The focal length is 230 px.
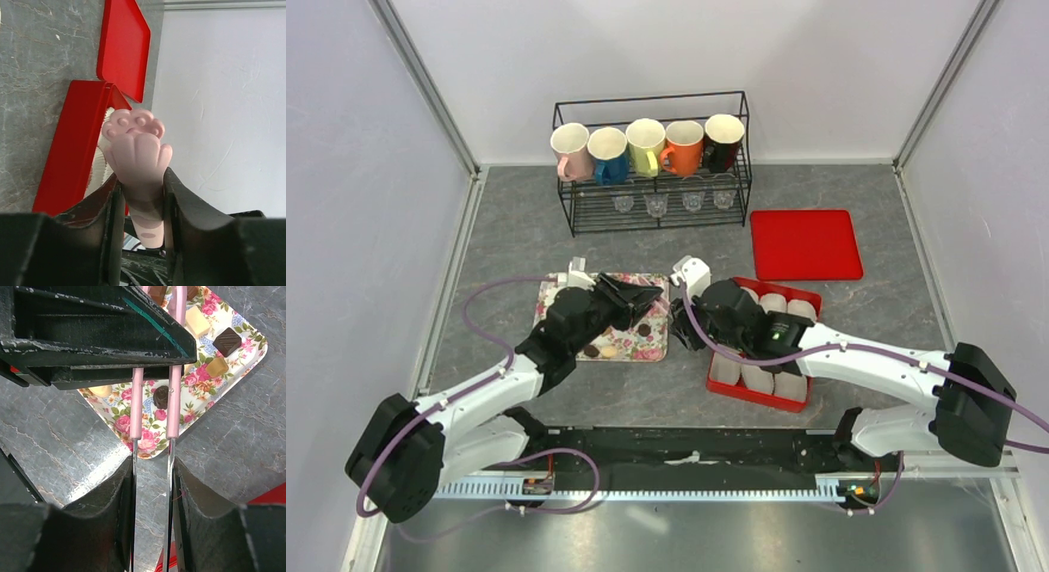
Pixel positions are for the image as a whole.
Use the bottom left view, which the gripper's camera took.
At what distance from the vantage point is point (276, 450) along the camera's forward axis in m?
0.263

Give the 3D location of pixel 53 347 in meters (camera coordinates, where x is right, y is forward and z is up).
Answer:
(-0.034, 0.091, 0.031)

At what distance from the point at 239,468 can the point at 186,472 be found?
0.183 meters

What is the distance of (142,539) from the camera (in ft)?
0.911

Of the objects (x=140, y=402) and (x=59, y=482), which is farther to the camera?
(x=59, y=482)

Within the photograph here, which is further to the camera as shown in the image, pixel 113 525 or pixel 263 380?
pixel 263 380

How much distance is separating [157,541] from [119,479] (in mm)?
205

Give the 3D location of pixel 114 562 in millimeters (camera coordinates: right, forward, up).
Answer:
(-9, 71, -41)

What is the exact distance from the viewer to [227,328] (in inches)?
11.03

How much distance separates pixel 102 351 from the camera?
0.100 metres

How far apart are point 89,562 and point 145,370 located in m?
0.105

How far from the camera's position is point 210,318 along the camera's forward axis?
0.301 meters

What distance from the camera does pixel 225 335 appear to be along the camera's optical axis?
0.281 meters

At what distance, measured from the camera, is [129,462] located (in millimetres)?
133

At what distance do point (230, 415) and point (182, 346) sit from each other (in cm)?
19.1

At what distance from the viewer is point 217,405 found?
0.933 feet

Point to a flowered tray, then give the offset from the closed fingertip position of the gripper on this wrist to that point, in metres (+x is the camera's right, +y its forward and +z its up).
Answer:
[246, 351], offset (0.124, 0.135, 0.118)

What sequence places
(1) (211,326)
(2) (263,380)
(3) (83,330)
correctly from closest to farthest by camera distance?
1. (3) (83,330)
2. (2) (263,380)
3. (1) (211,326)
